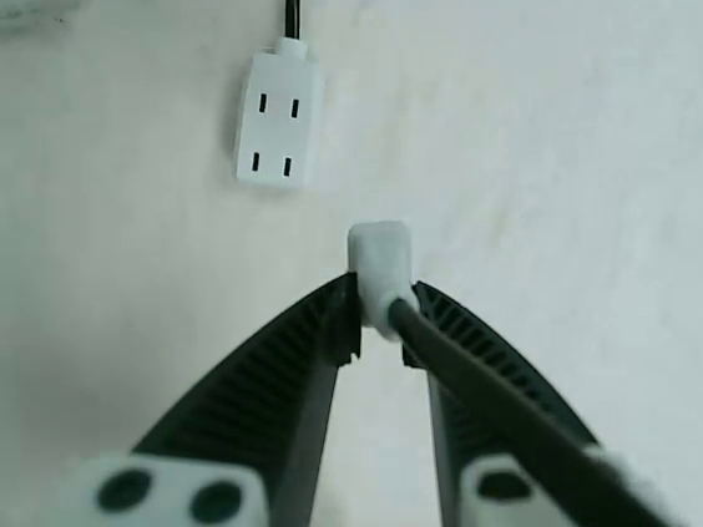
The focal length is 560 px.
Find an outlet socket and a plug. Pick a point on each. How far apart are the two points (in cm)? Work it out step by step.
Outlet socket: at (271, 120), depth ≈ 22.7 cm
Plug: at (378, 256), depth ≈ 13.6 cm
Offset in the image plane ≈ 6.6 cm
Depth offset = 22.7 − 13.6 = 9.1 cm
Distance = √(offset in the image plane² + depth offset²) = √(6.6² + 9.1²) = 11.2 cm
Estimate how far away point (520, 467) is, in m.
0.076
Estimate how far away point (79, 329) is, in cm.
24.5
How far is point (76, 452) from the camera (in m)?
0.255
